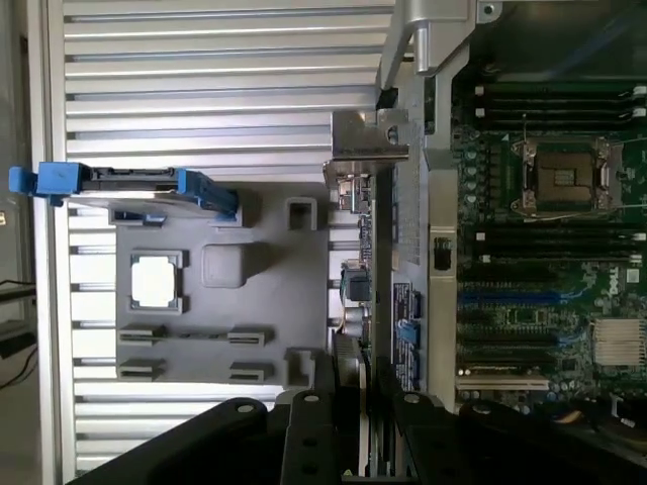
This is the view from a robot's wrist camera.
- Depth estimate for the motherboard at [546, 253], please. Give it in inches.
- 14.9 in
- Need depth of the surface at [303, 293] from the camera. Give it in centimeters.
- 40.7 cm
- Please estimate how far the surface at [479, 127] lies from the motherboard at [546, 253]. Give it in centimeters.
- 13.6 cm
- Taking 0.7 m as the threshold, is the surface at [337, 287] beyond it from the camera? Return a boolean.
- false
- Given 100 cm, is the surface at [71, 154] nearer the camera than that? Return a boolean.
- true
